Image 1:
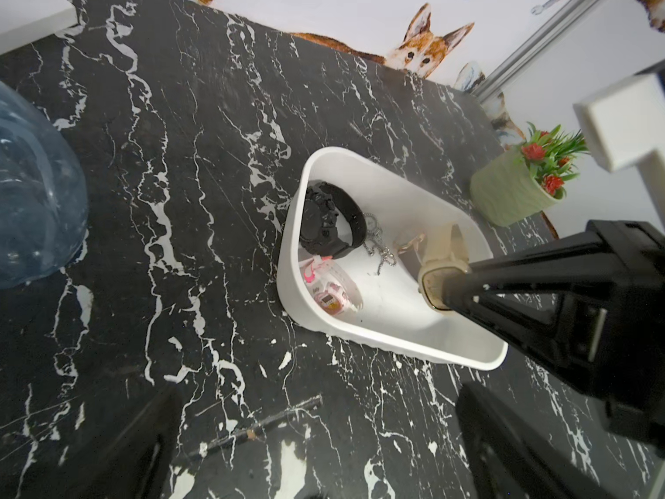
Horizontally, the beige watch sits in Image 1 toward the right.
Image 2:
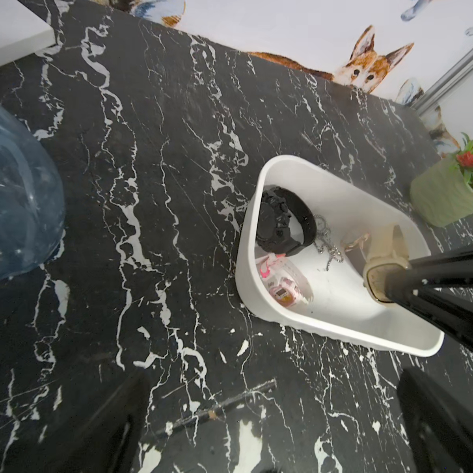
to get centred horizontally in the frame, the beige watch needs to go left.
